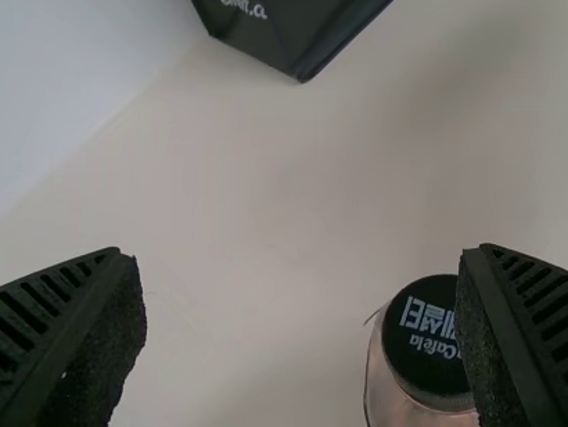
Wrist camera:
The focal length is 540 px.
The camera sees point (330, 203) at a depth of 39.5 centimeters.
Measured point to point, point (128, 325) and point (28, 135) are 40.5 centimeters apart.
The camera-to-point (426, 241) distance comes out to 35.7 centimeters.
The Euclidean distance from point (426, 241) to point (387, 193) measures 4.8 centimeters.
